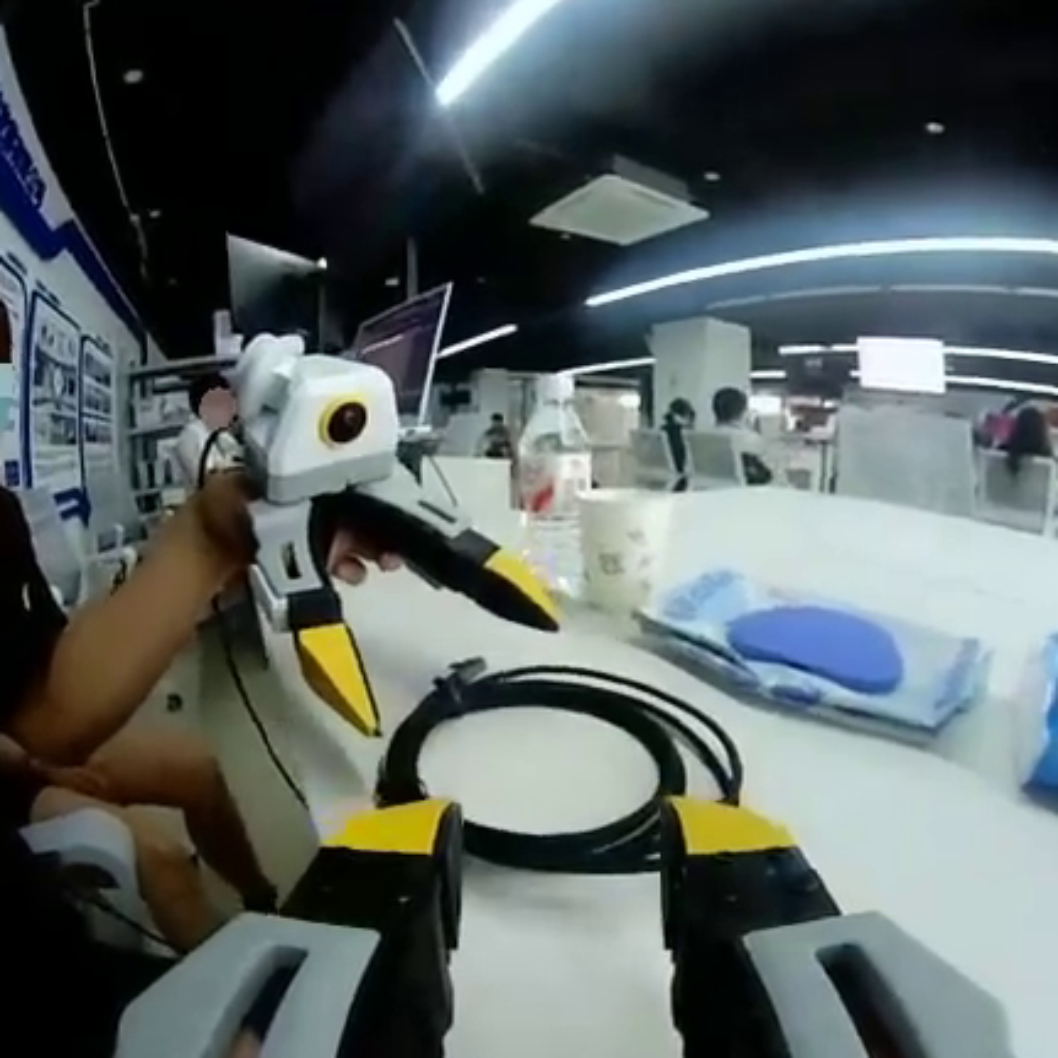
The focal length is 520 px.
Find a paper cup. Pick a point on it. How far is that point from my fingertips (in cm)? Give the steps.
Where the fingertips would meet: pixel (593, 786), depth: about 12.8 cm
Paper cup: pixel (627, 526), depth: about 35.8 cm
Ahead = object depth - fingertip depth = 35.8 - 12.8 = 23.0 cm
Right of the fingertips: about 4.2 cm
Down from the fingertips: about -8.8 cm
Straight-line distance = sqrt(ahead^2 + right^2 + down^2) = sqrt(23.0^2 + 4.2^2 + (-8.8)^2) = 25.0 cm
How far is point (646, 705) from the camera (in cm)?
23.8
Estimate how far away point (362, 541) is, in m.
0.287
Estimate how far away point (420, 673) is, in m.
0.292
